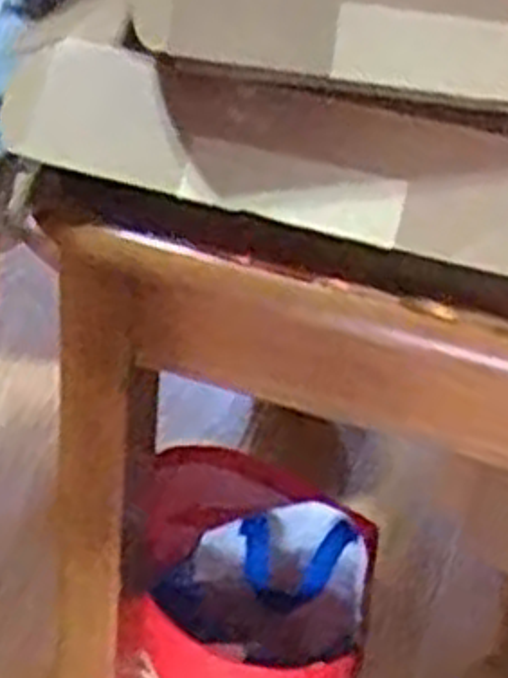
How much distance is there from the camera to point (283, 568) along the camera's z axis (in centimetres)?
115.7

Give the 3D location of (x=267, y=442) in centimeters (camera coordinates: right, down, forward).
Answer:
(1.8, 13.7, 159.3)

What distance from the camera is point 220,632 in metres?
1.129

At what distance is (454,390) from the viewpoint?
75.2cm

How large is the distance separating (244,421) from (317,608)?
48.4cm

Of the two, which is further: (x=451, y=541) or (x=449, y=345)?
(x=451, y=541)

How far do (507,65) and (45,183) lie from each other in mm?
288

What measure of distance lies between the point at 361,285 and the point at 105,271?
0.574 feet

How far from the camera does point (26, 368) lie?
170.3 centimetres

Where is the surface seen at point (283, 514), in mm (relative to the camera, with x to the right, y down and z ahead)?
(28, 165, 1125)

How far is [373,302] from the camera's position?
0.741 metres

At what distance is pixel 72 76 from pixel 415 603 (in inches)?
37.65

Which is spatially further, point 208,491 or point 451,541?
point 451,541

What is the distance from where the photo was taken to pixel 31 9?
4.839 ft

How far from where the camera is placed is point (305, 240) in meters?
0.733

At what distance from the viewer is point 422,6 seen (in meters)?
0.687

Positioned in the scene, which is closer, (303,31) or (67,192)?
(303,31)

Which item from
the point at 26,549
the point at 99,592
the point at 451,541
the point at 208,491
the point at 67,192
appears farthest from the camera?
the point at 26,549

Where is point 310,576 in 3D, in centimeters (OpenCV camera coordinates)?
(5.4, 22.6, 114.5)

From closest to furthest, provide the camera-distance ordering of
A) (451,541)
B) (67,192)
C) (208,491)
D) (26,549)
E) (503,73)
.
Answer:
1. (503,73)
2. (67,192)
3. (208,491)
4. (451,541)
5. (26,549)

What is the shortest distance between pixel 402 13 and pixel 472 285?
0.159 metres

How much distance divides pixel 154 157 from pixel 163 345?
0.449 ft

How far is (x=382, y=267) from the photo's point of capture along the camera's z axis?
0.725 metres
